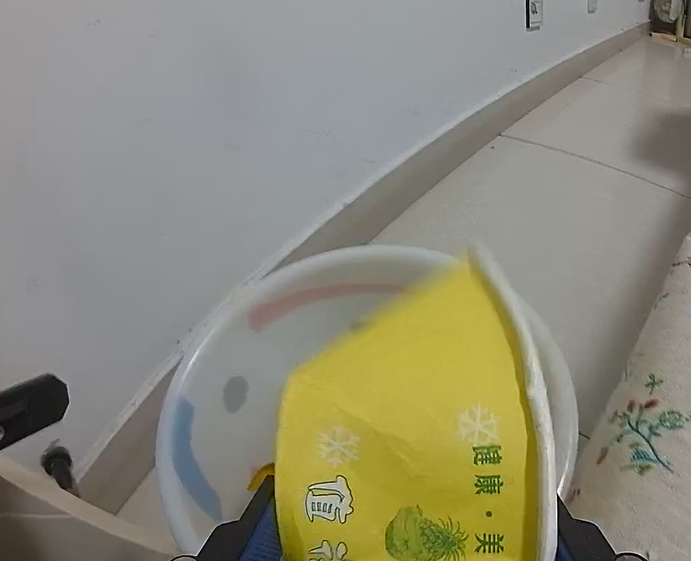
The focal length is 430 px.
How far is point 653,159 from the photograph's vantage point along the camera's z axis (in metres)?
0.751

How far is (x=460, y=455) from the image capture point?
8.6 cm

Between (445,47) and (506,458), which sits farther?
(445,47)

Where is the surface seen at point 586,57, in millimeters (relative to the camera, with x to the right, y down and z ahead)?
(744, -799, 1129)

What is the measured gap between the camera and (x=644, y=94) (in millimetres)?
1018

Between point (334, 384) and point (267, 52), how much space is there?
0.501 metres

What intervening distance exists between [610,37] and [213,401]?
1818mm

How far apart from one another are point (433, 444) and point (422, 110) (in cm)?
73.0

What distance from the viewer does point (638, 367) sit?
14.2cm

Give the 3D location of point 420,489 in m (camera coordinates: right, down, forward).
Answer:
(0.016, 0.046, 0.086)

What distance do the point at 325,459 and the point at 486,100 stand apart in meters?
0.922

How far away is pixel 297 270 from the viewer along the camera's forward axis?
22.9cm

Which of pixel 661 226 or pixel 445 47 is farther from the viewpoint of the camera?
pixel 445 47

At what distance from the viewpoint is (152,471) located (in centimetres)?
53.1

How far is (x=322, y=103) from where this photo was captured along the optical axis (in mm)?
569

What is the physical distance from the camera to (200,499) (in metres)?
0.173

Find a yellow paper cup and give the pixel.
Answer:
[417, 482]

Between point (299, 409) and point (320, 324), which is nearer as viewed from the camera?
point (299, 409)
